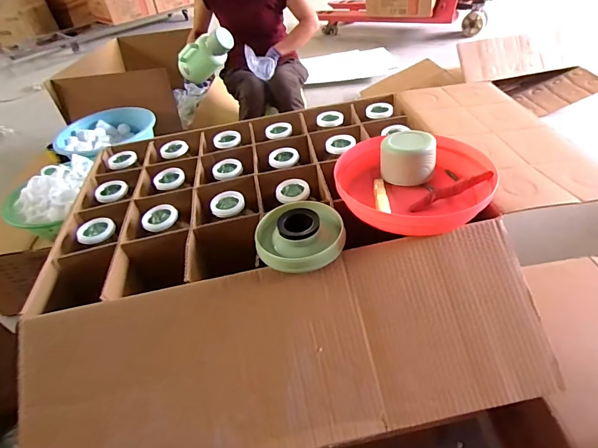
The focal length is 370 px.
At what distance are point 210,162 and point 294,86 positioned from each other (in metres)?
0.78

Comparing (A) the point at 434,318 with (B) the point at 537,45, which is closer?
(A) the point at 434,318

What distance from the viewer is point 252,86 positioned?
4.267ft

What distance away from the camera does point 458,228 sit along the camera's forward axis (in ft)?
1.67

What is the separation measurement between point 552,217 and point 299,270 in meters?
1.14

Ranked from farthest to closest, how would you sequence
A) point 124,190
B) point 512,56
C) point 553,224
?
point 512,56 > point 553,224 > point 124,190

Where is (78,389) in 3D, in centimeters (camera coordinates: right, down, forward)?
(-26.7, 20.2, 45.0)

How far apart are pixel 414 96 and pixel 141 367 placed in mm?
732

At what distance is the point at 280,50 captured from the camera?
148.2cm

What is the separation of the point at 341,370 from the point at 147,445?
9.80 inches

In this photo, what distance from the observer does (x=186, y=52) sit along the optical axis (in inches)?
50.68

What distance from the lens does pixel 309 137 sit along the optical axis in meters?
0.73

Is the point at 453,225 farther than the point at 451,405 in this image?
Yes

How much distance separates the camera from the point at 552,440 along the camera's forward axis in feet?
2.07

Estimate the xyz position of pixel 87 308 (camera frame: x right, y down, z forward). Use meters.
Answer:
(-0.273, 0.109, 0.478)

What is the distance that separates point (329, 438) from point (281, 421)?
0.06m

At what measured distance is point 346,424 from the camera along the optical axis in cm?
44.7

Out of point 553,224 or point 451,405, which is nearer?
point 451,405

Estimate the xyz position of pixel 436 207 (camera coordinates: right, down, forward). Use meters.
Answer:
(0.201, -0.024, 0.543)

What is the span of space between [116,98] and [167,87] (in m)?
0.19

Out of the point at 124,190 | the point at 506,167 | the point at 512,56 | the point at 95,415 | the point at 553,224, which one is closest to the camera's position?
the point at 95,415

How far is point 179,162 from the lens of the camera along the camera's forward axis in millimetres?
713

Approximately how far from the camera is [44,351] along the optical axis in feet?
1.50
